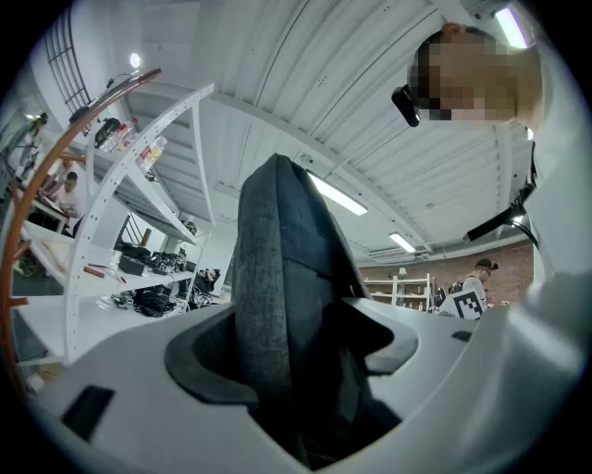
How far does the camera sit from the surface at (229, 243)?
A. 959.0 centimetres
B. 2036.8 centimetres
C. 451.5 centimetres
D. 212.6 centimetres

C

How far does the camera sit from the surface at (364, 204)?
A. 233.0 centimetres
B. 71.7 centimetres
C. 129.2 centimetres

A

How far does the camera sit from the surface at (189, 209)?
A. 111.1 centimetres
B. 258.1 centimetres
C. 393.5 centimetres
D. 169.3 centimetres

D

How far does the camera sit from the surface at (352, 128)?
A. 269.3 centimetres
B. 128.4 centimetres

B

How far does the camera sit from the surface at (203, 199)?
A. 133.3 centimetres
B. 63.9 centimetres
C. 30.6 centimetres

A

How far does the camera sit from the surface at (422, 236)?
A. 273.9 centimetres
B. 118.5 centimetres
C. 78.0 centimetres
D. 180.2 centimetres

A

